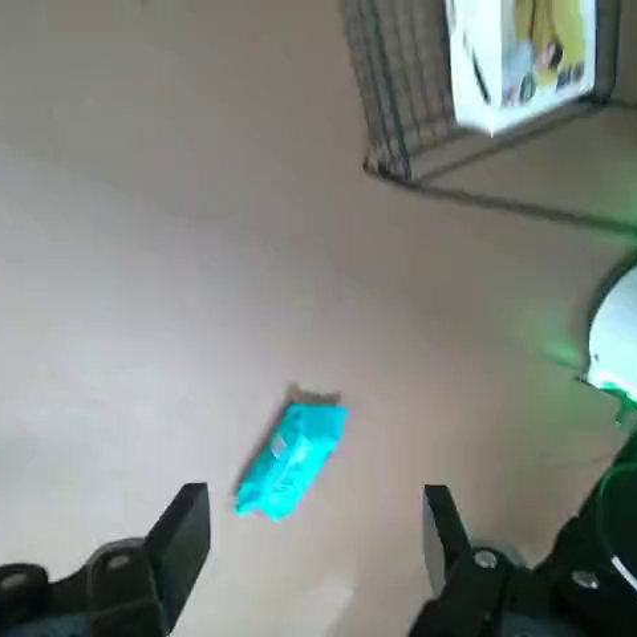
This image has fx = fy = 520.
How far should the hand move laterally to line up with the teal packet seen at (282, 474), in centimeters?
About 4.8 cm to the left, I think.
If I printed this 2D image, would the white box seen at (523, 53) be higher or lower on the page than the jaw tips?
The white box seen at (523, 53) is higher in the 2D image.
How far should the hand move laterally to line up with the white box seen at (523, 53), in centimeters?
About 11.9 cm to the right, I think.
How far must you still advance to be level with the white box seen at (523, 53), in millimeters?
Looks like 191 mm.
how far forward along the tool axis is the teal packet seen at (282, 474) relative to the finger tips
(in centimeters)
27.2 cm in the pointing direction.
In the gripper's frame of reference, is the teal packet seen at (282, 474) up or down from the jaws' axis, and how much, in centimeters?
You'd move 10.9 cm down.
